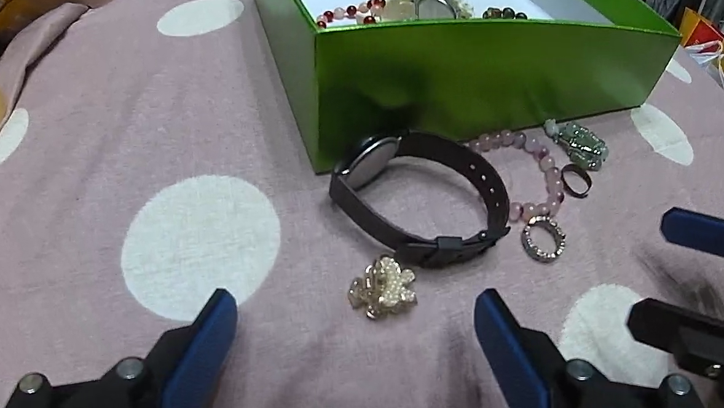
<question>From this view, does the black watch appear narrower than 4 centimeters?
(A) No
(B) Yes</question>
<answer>A</answer>
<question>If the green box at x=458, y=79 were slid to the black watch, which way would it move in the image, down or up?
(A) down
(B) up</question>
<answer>A</answer>
